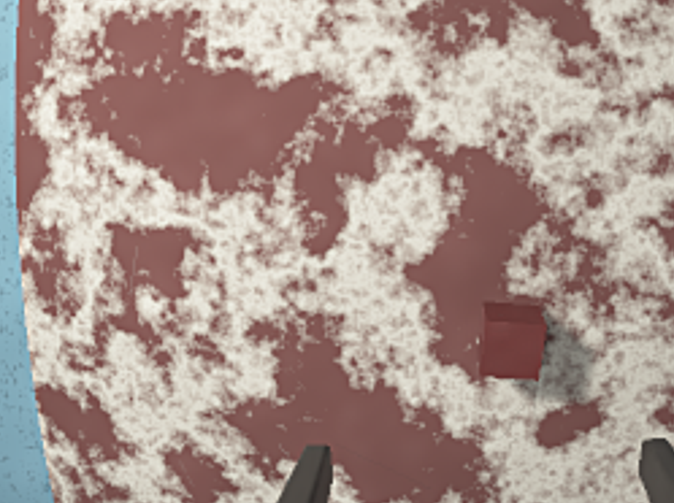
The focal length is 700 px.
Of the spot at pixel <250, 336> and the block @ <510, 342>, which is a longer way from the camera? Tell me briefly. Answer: The spot at pixel <250, 336>, I'd say.
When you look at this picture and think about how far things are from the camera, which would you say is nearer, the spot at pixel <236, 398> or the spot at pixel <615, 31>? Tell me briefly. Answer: Going with the spot at pixel <615, 31>.
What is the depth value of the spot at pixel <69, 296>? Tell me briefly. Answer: It's roughly 306 millimetres from the lens.
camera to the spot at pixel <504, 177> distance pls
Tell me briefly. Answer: 263 millimetres.
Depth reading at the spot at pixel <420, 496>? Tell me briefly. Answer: That's 305 millimetres.
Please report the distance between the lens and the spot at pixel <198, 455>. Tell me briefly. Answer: Maybe 317 millimetres.
